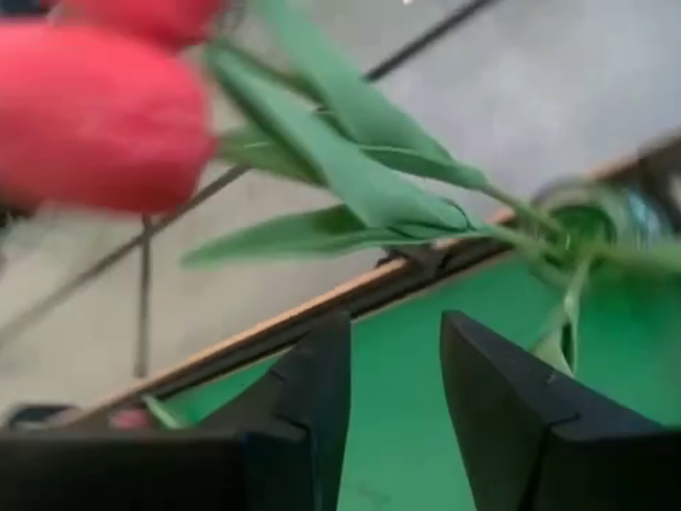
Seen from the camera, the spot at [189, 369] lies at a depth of 0.495 meters.
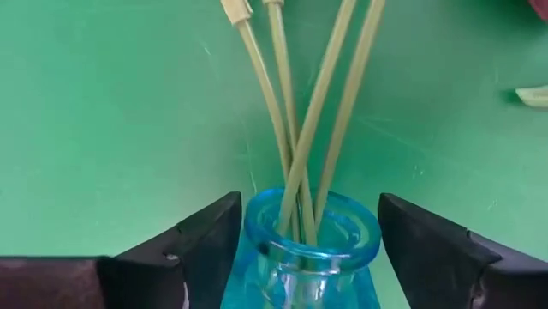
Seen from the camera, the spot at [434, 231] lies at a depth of 0.073 meters.
